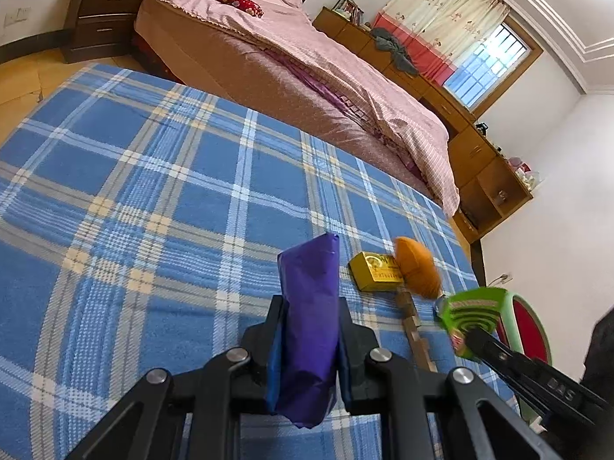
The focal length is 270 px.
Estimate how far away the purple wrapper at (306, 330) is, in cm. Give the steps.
Real size ≈ 1.9 cm
Opposite edges: (283, 330), (338, 330)
Size in the image = 338 - 283 = 55 px
Distance = focal length · real size / size in the image = 270 · 1.9 / 55 = 9.3 cm
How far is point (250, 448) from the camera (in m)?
0.094
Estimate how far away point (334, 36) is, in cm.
266.8
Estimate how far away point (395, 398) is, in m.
0.058
